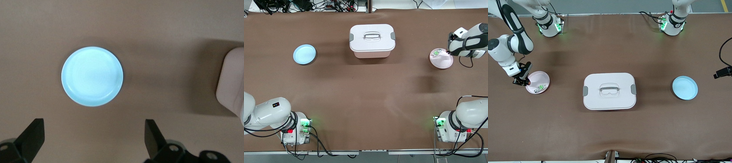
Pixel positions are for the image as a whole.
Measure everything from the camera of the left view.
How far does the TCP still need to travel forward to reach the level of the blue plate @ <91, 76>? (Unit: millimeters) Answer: Something like 365 millimeters.
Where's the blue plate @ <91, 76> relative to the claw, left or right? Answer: Left, as far as I can tell.
